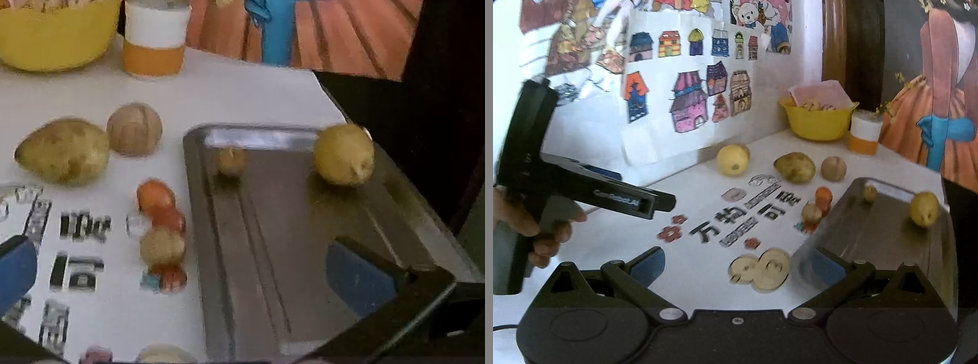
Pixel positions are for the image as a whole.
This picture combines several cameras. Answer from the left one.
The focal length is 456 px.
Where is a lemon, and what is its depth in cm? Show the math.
Position in the image: (343, 154)
Endpoints: (344, 123), (344, 186)
Size in the image = 186 − 123 = 63 px
Actual size ≈ 5.5 cm
Distance = focal length × actual size ÷ size in the image = 456 × 5.5 ÷ 63 = 39.8 cm
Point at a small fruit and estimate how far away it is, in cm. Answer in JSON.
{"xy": [230, 162], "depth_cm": 38.5}
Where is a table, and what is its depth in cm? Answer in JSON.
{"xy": [239, 91], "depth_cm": 57.4}
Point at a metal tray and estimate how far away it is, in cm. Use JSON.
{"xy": [239, 293], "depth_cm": 27.4}
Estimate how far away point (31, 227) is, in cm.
30.9
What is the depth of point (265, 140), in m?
0.450
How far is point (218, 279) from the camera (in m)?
0.281
